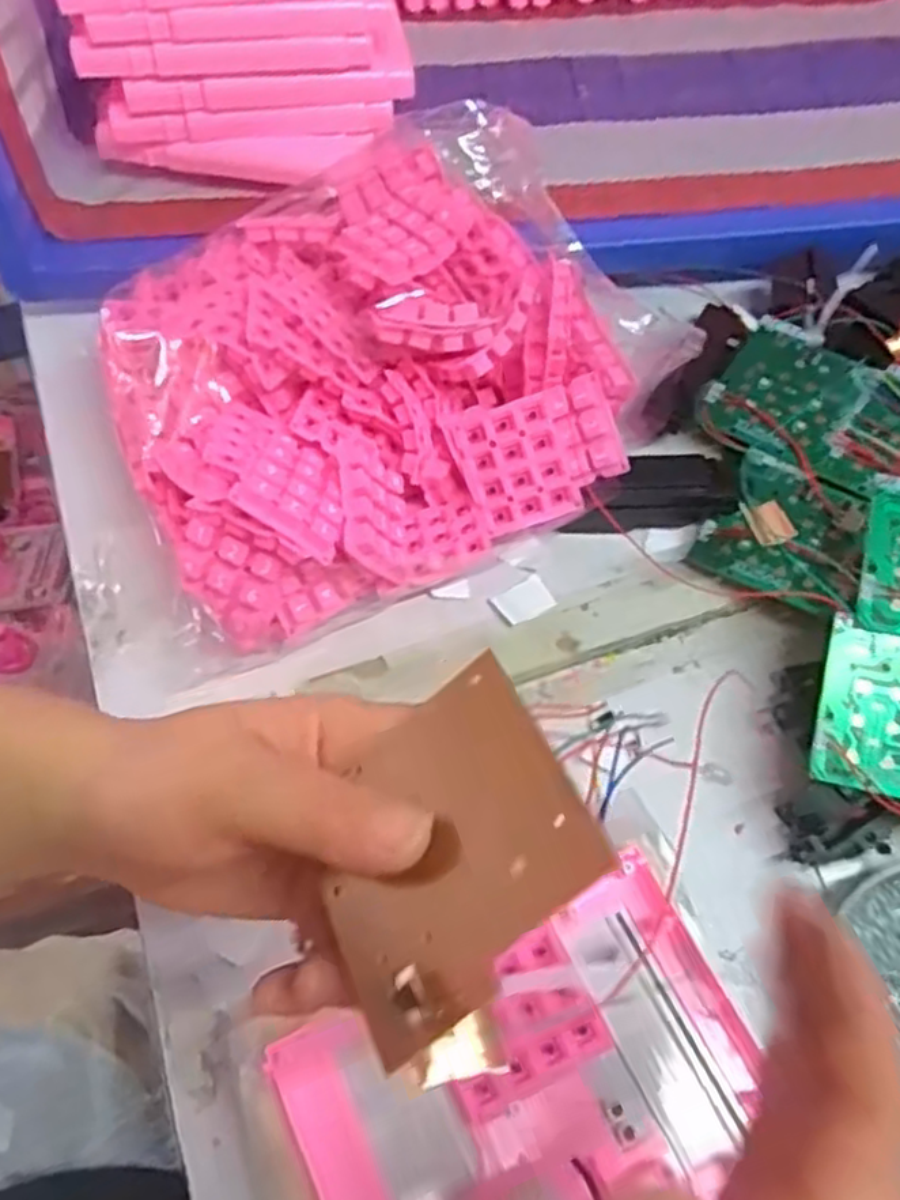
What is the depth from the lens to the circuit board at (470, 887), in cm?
21.0
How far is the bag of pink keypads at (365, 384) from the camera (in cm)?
44.2
